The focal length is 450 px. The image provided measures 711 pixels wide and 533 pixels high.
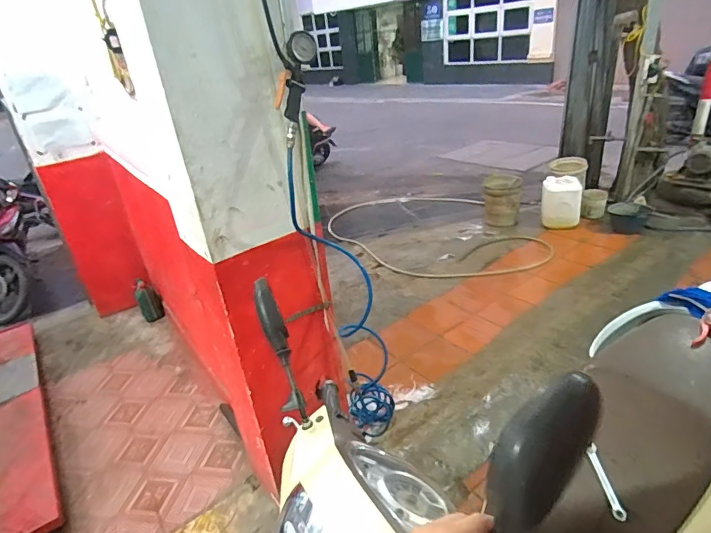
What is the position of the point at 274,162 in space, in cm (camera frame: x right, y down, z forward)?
(-21.3, -27.3, 119.5)

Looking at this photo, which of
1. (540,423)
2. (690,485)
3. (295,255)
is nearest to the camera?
(540,423)

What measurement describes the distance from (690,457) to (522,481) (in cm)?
71.1

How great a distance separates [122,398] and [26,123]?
4.935 feet

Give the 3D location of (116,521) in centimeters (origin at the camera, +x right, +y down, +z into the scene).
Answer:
(-91.4, 97.9, 173.8)

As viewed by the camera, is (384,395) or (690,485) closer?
(690,485)

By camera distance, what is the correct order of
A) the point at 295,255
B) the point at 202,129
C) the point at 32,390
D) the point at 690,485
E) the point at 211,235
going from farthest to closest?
1. the point at 32,390
2. the point at 295,255
3. the point at 211,235
4. the point at 202,129
5. the point at 690,485

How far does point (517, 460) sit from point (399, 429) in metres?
1.71

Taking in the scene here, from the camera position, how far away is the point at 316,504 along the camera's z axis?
59.8 centimetres

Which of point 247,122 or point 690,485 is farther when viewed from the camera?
point 247,122

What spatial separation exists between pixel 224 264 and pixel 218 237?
8.2 centimetres

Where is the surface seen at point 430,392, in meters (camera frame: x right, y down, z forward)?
(0.368, 0.619, 2.233)

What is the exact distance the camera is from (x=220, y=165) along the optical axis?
111.3cm

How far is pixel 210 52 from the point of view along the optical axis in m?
1.00

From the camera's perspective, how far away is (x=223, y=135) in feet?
3.55

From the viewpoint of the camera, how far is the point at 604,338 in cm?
119.9

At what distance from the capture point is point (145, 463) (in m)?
1.98

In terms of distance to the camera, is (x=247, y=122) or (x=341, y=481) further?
(x=247, y=122)

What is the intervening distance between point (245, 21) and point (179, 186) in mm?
483

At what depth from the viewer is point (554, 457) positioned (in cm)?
38.6

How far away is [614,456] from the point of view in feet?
2.96

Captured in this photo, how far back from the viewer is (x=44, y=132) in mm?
2392

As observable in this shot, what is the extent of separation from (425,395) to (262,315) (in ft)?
5.36
